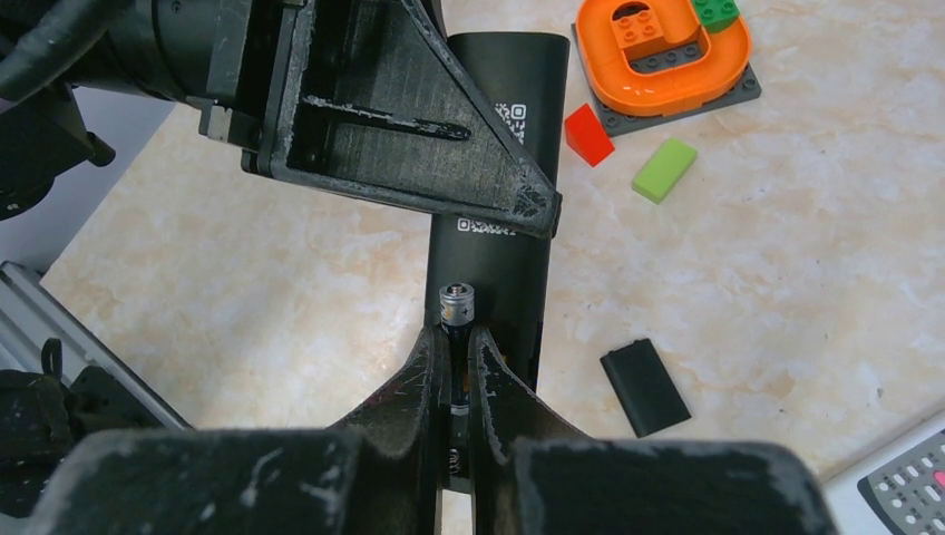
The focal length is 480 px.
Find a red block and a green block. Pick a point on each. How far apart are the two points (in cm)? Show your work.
Red block: pixel (585, 136), depth: about 40.1 cm
Green block: pixel (661, 173), depth: about 38.2 cm
Difference in the image plane: about 6.6 cm
Depth difference = 40.1 - 38.2 = 1.9 cm
Distance = sqrt(difference in the image plane^2 + depth difference^2) = sqrt(6.6^2 + 1.9^2) = 6.9 cm
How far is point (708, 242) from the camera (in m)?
0.37
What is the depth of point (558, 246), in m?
0.40
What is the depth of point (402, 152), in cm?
14.4
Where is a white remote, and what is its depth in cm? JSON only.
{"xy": [884, 496], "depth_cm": 28.0}
